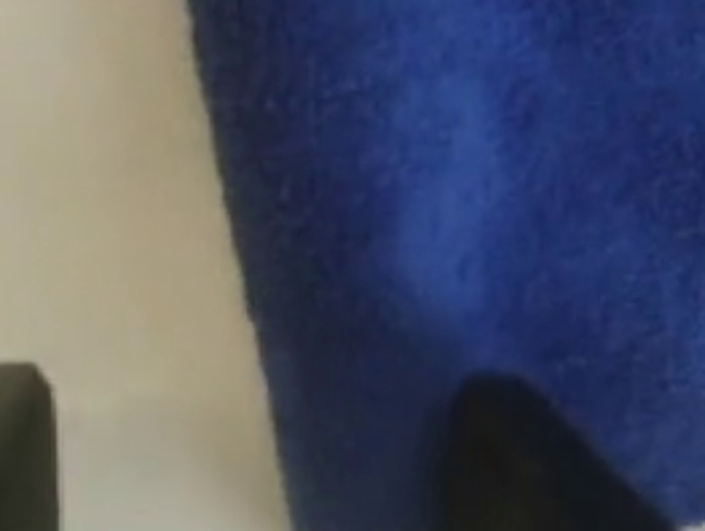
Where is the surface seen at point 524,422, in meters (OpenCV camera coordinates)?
(0.013, 0.012, 0.108)

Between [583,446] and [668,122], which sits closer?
[583,446]

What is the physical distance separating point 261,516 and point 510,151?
0.046m

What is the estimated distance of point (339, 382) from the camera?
0.420 feet

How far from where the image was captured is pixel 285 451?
0.133m

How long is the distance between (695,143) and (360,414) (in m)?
0.041

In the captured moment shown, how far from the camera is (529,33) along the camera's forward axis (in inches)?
4.93

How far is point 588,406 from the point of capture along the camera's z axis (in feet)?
0.436

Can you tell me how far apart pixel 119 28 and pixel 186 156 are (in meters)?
0.015

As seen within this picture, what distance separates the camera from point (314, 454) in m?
0.130

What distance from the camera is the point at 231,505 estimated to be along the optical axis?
139 mm

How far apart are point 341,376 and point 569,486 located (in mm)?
34

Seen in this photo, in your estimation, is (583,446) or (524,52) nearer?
(583,446)

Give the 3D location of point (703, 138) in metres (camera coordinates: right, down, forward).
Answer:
(0.034, -0.012, 0.130)

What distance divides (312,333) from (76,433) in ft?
0.093

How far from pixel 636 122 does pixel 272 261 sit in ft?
0.123

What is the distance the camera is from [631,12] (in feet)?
0.419

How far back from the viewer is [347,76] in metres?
0.120

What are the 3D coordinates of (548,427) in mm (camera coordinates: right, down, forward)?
(15, 13, 107)

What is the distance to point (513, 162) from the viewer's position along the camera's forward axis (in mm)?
127

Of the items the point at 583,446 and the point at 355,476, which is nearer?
the point at 583,446
